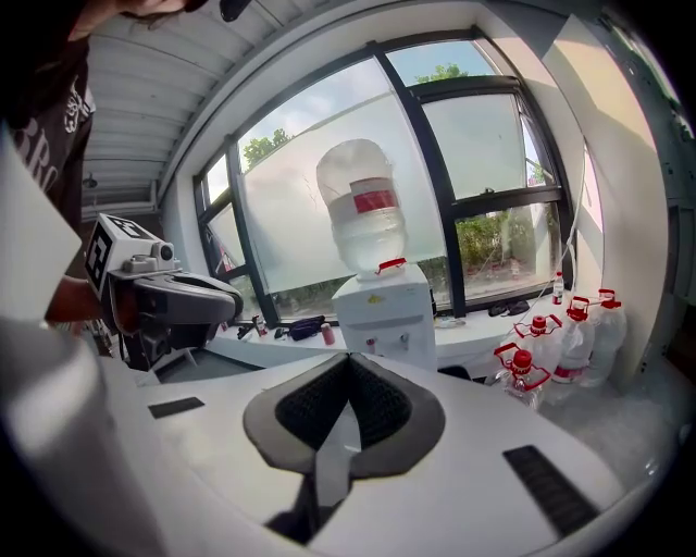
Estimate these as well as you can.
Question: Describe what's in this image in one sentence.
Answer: A fisheye view over a gripper shows a water dispenser with a large bottle in front of a window, empty-looking plastic bottles with red handles on the right, and a person holding a second gripper device on the left.

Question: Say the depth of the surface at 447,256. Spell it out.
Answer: nine hundred eleven millimetres

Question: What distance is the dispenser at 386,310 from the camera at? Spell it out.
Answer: four hundred eighty-nine millimetres

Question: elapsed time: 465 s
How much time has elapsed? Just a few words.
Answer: 465 s

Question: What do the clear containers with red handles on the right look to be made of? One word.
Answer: plastic

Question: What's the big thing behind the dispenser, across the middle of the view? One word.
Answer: window

